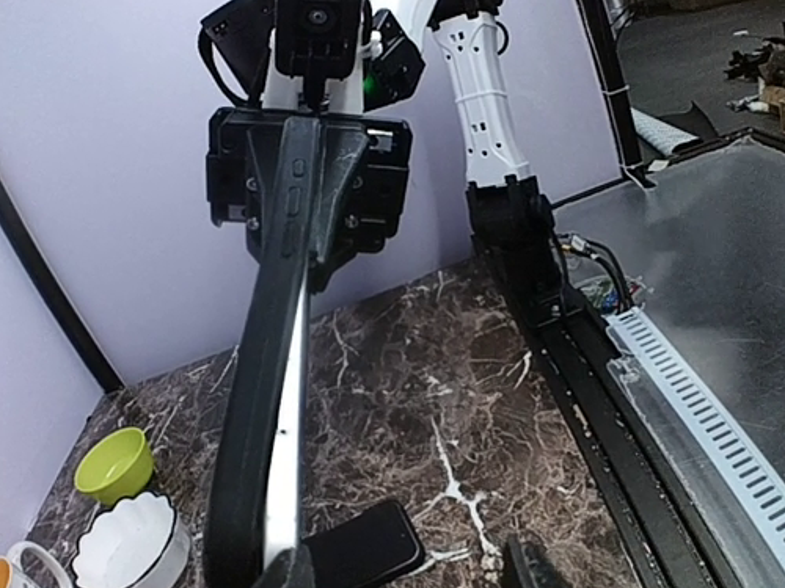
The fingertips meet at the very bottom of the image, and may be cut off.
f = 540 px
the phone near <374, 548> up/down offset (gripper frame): 26.9 centimeters down
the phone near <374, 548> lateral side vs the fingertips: left
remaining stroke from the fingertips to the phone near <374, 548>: 21.6 centimeters
